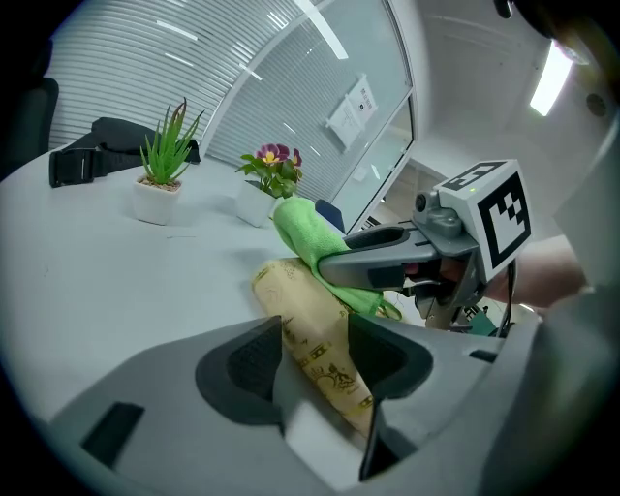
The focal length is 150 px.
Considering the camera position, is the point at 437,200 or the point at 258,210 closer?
the point at 437,200

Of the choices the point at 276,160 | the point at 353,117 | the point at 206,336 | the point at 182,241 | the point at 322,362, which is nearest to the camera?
the point at 206,336

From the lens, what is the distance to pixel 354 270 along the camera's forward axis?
4.65 inches

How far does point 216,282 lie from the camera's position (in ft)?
0.401

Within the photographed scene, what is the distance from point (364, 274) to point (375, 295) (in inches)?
1.22

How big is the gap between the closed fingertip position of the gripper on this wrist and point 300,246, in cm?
6.3

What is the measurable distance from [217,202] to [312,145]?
808mm

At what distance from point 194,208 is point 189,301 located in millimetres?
168

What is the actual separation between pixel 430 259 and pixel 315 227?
0.100 meters

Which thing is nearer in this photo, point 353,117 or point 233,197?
point 233,197

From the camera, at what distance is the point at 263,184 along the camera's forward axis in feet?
0.715

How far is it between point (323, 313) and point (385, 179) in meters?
2.312

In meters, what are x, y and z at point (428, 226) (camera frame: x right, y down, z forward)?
(0.107, -0.018, 0.112)

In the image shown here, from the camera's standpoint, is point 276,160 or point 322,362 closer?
point 322,362

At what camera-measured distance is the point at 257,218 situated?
0.823 feet

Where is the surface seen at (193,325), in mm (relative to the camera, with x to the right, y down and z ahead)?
(-85, 57, 80)

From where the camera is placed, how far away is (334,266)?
0.414 ft

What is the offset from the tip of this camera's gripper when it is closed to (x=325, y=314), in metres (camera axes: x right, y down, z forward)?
(0.004, 0.002, 0.000)

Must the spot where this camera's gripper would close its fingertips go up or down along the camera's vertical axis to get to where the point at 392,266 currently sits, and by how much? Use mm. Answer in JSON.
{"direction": "up", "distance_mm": 37}

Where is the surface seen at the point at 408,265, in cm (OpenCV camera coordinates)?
(7.4, 1.6, 9.9)

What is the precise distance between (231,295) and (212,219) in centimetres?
14.1

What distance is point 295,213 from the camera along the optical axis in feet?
0.453

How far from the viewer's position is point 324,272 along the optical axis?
136 mm

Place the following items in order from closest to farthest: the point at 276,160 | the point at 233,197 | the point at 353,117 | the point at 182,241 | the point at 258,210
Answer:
the point at 182,241 < the point at 276,160 < the point at 258,210 < the point at 233,197 < the point at 353,117

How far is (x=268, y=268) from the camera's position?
121 mm

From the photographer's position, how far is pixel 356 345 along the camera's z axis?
0.079 meters

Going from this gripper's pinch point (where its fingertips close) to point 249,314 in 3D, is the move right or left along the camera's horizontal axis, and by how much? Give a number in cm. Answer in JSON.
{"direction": "left", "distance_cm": 6.3}
